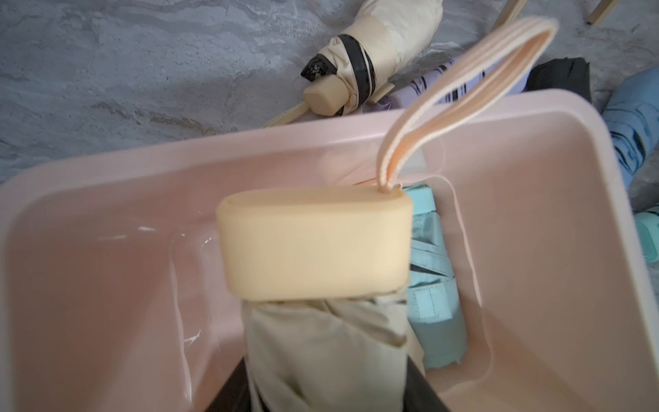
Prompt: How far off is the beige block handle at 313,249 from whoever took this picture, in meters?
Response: 0.056 meters

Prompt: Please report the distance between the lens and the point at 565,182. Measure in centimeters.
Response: 13.4 centimeters

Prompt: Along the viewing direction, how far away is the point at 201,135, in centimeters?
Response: 23.0 centimeters

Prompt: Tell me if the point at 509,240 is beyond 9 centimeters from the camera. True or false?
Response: true

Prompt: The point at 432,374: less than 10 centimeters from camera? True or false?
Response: false

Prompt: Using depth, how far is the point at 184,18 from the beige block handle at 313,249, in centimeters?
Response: 30.1 centimeters

